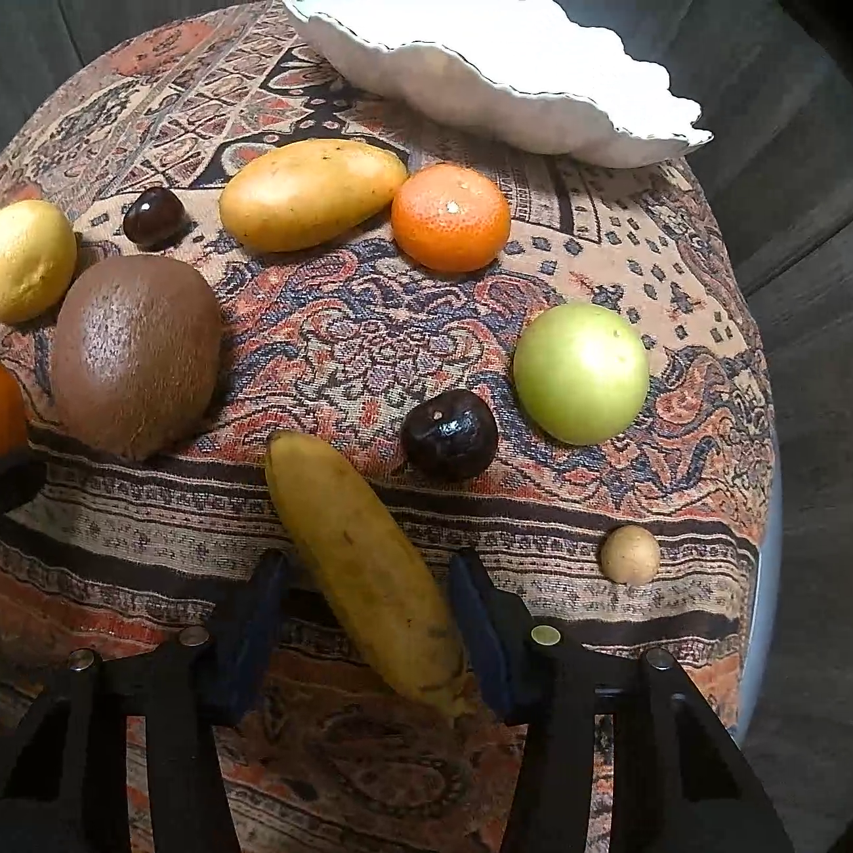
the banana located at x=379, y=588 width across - 3 centimetres
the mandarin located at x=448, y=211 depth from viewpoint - 12 centimetres
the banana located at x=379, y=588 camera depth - 10 centimetres
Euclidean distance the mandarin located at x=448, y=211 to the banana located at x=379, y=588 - 13 centimetres
